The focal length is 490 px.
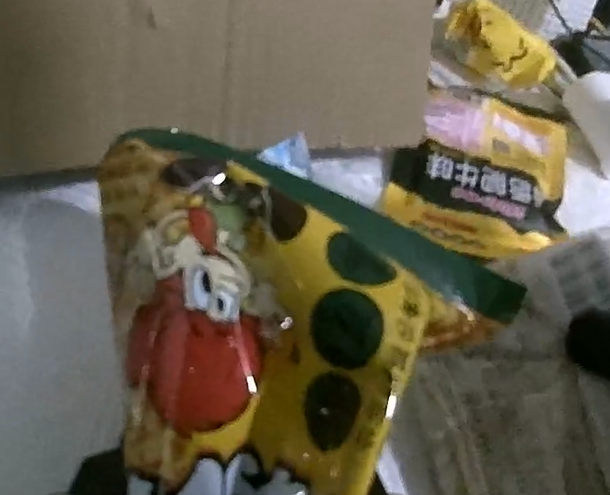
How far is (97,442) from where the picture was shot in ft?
0.409

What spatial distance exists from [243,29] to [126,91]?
0.050 m

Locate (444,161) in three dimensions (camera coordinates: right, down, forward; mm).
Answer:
(74, -45, 246)

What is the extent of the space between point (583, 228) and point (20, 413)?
1.008 ft

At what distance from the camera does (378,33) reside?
20.1 centimetres

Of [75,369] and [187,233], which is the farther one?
[75,369]

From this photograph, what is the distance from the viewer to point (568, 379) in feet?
0.443

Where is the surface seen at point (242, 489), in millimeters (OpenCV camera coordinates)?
(-10, 45, 82)

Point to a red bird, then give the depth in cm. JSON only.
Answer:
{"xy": [251, 387], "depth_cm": 8.6}

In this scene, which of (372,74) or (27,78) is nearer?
(27,78)

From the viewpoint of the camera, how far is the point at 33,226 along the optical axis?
173 millimetres

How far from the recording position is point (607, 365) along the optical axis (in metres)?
0.126

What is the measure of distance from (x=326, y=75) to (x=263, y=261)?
5.09 inches

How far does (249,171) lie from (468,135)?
7.98 inches

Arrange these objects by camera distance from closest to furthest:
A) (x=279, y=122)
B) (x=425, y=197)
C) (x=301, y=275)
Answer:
1. (x=301, y=275)
2. (x=279, y=122)
3. (x=425, y=197)

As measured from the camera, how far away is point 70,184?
194 millimetres

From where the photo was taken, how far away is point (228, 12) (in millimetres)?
165

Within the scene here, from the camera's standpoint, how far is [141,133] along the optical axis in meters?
0.118
